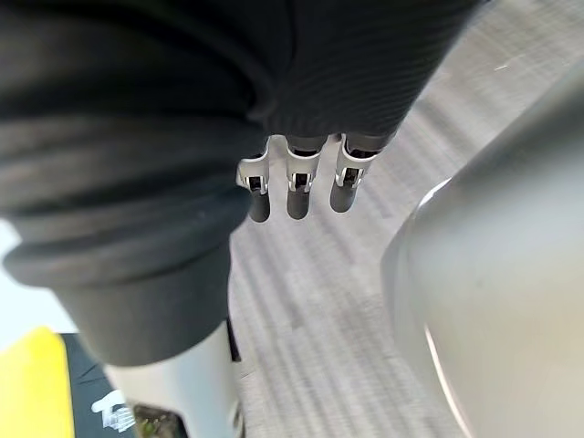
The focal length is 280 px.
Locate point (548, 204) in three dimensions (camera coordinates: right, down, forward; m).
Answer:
(0.088, -0.009, 0.091)

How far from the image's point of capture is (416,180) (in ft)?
1.94

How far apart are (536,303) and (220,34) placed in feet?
0.51

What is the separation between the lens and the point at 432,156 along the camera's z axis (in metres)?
0.58

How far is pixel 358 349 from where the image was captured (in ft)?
1.92

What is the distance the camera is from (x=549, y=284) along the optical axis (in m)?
0.12

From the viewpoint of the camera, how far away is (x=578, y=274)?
0.357ft

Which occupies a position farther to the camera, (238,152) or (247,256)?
(247,256)

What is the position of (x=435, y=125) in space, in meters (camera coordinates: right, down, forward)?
(0.326, -0.229, 0.594)

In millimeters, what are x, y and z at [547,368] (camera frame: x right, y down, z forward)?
(115, 60, 117)

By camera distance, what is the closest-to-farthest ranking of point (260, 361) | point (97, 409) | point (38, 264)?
point (38, 264), point (97, 409), point (260, 361)

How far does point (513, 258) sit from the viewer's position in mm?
127

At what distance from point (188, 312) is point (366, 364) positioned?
1.978 ft

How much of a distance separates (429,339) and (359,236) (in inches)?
18.52

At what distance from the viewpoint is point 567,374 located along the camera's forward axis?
4.38 inches

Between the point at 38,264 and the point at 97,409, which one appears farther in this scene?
the point at 97,409

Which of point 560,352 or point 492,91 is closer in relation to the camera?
point 560,352

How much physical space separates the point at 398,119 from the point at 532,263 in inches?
3.77

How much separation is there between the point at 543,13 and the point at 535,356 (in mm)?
759

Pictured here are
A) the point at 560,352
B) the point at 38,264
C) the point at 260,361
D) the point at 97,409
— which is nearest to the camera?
the point at 38,264

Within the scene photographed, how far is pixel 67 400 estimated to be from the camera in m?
0.42

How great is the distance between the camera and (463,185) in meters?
0.15

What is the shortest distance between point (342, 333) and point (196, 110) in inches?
24.71
